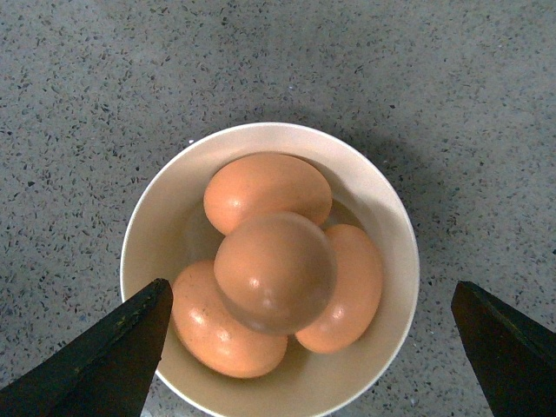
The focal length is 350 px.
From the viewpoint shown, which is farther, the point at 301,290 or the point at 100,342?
the point at 301,290

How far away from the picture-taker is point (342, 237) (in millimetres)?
150

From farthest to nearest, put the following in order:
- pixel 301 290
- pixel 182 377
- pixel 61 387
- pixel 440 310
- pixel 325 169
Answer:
pixel 440 310 → pixel 325 169 → pixel 182 377 → pixel 301 290 → pixel 61 387

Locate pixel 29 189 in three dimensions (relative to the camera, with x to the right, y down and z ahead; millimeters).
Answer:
(-131, -12, 181)

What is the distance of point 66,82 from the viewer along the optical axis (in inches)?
7.45

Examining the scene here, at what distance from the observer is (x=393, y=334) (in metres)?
0.14

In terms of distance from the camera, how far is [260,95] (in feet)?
0.63

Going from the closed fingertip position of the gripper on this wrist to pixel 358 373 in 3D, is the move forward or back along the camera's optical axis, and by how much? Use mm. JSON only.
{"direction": "forward", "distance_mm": 36}

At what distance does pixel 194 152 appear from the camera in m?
0.14

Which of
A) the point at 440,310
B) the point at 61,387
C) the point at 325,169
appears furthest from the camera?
the point at 440,310

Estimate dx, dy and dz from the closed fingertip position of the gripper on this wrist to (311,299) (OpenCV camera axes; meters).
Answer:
(0.002, 0.004, 0.004)

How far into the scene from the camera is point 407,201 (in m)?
0.19

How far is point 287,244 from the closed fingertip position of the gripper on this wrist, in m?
0.01

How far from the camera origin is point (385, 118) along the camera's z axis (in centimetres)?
19.6

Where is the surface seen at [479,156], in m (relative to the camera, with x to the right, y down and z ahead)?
(0.114, -0.032, 0.196)

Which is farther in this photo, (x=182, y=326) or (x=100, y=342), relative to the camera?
(x=182, y=326)

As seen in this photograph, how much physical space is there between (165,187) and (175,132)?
5.8cm

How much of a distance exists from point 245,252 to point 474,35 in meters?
0.20

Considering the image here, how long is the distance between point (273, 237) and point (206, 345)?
0.192ft

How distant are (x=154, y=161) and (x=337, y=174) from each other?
9.8 centimetres

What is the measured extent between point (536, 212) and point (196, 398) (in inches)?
7.87

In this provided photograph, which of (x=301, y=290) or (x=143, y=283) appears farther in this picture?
(x=143, y=283)

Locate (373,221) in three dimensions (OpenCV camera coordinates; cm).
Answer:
(4.3, 0.4, 15.7)

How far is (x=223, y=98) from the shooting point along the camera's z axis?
192 mm

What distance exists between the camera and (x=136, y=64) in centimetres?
19.2

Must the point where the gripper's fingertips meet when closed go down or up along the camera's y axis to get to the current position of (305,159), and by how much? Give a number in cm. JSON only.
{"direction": "up", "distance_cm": 4.6}

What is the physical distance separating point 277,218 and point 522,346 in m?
0.07
